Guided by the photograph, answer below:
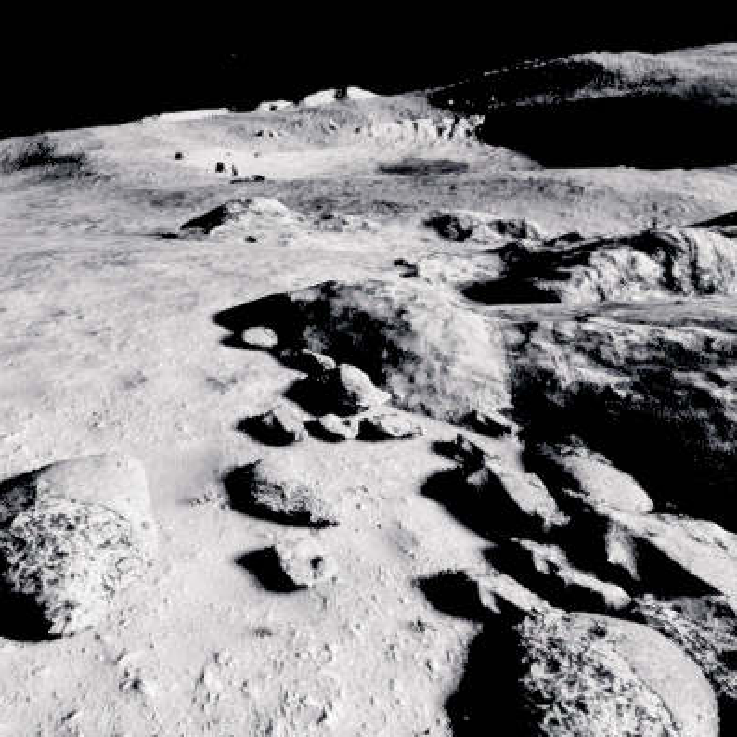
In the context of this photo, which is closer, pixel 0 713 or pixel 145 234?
pixel 0 713

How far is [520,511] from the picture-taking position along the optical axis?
19.1 ft

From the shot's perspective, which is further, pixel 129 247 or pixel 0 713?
pixel 129 247

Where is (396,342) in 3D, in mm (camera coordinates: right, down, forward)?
(374, -361, 9351)

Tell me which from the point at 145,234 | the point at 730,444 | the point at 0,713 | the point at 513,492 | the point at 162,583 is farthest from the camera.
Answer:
the point at 145,234

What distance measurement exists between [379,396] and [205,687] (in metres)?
4.97

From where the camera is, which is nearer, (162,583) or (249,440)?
(162,583)

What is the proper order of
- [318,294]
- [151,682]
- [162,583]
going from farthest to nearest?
[318,294] → [162,583] → [151,682]

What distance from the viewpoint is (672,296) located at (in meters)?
20.3

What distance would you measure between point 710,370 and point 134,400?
805 cm

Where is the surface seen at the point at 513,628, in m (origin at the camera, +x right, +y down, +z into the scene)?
(1.03, 1.89, 4.27)

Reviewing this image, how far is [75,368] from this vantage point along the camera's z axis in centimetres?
745

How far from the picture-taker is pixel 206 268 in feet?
56.3

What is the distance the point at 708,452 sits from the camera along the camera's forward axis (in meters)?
7.50

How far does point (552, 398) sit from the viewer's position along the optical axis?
29.5 feet

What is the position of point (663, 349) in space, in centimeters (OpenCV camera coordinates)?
(449, -22, 997)

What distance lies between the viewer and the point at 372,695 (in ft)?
11.6

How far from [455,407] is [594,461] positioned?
6.34 ft

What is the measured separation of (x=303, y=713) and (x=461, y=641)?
55.5 inches

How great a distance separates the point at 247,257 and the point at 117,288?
9126mm

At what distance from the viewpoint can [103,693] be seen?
3040 mm

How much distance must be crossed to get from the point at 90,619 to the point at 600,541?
4.28 metres

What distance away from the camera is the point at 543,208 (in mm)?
46525
